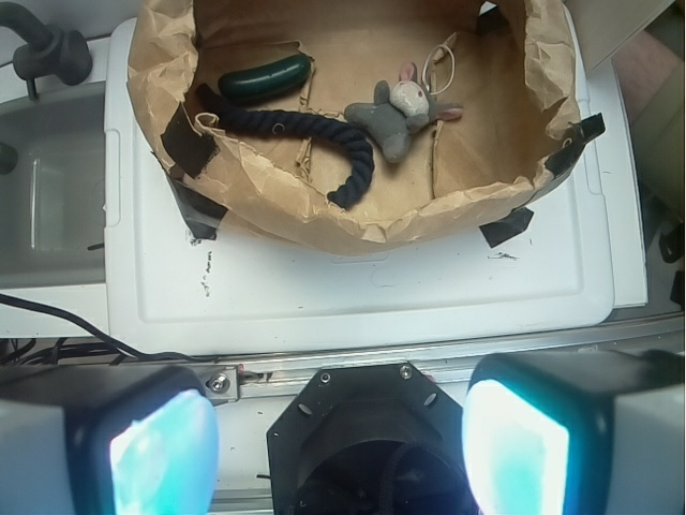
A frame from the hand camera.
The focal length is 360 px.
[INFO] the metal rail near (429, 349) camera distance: 276 millimeters
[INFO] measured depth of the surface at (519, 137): 262 millimeters
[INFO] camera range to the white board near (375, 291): 279 millimeters
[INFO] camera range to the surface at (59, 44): 273 millimeters
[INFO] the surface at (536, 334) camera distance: 276 millimeters
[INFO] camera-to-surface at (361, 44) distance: 288 millimeters
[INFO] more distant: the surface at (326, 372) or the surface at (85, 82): the surface at (85, 82)
